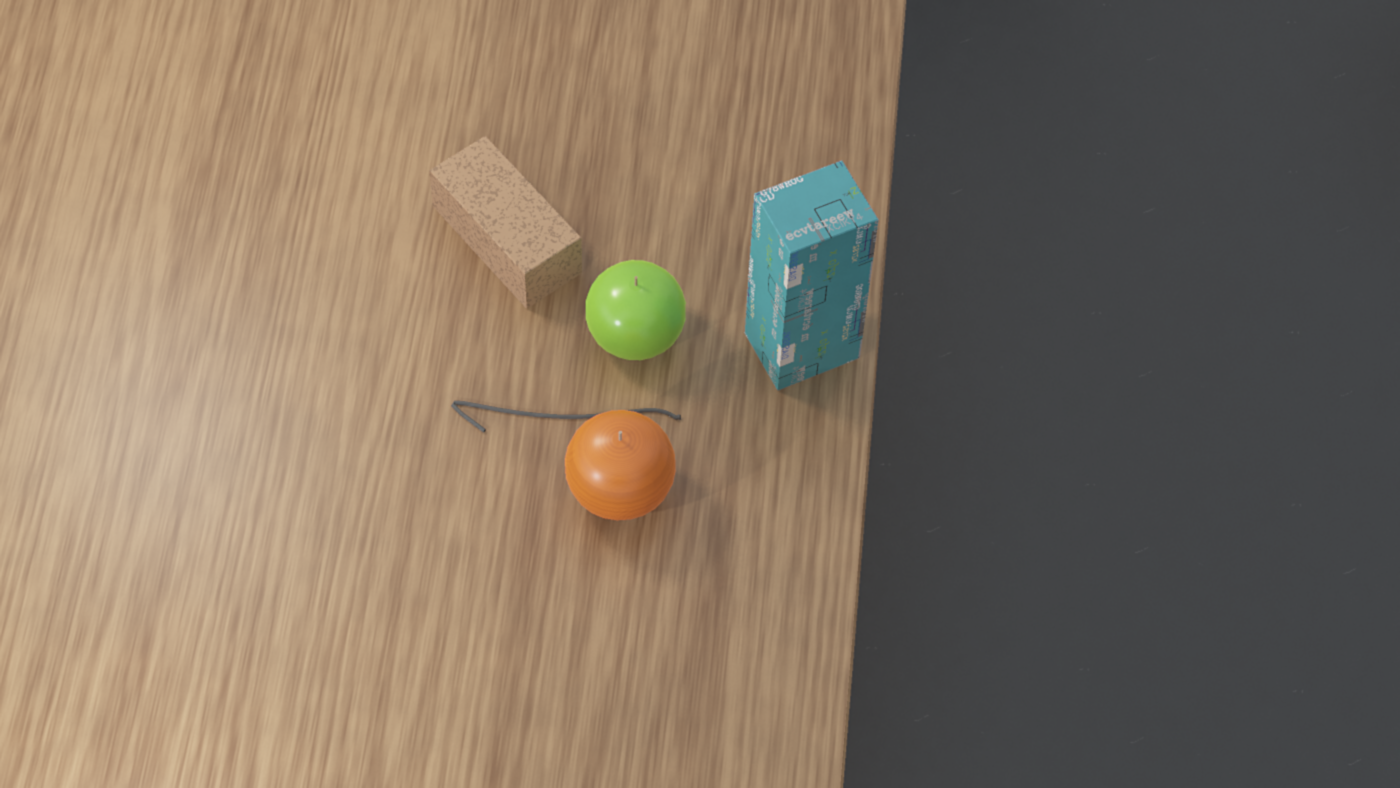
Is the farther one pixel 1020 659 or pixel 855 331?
pixel 1020 659

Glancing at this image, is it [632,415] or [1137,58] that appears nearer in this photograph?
[632,415]

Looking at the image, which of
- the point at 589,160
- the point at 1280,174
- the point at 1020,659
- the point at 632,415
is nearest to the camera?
the point at 632,415

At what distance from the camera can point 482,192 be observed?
226.6cm

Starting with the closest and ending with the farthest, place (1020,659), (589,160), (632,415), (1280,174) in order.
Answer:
(632,415)
(589,160)
(1020,659)
(1280,174)

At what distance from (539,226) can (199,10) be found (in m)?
0.396

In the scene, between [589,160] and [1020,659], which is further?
[1020,659]

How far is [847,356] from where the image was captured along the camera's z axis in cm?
224.2

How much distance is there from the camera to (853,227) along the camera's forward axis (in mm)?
2084

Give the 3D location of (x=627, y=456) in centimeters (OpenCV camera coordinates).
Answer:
(-5.4, 4.7, 211.5)

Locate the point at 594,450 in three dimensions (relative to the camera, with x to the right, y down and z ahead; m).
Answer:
(-0.079, 0.042, 2.119)

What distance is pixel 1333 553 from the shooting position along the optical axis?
9.658ft

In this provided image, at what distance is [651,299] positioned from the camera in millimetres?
2194

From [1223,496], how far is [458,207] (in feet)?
3.468

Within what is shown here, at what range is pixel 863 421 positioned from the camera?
2.224 metres

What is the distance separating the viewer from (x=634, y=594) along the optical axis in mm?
2140

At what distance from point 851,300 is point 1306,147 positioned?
47.57 inches

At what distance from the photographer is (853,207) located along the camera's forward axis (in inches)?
82.42

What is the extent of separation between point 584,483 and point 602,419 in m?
0.051

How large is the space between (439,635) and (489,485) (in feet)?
0.436

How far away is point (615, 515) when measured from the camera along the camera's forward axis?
213.5 centimetres

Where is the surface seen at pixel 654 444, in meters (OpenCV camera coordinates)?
(-0.034, 0.038, 2.126)

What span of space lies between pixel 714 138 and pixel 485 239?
229 millimetres
